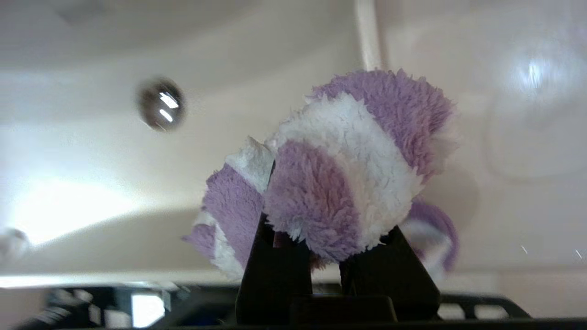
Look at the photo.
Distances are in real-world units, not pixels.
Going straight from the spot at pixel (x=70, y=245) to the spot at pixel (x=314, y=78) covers 45.6 centimeters.
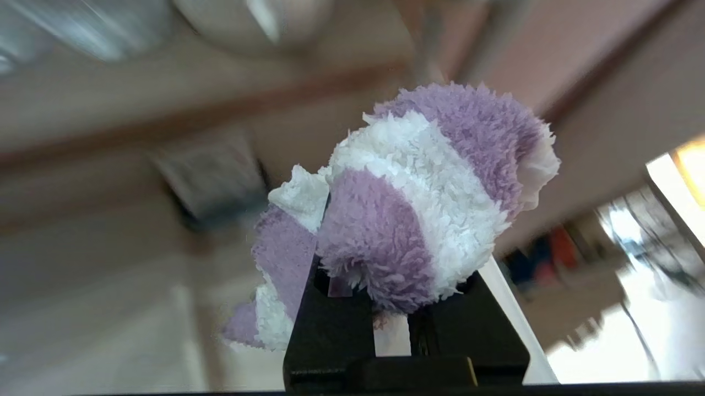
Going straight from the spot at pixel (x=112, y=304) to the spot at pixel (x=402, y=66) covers 42.9 centimeters.
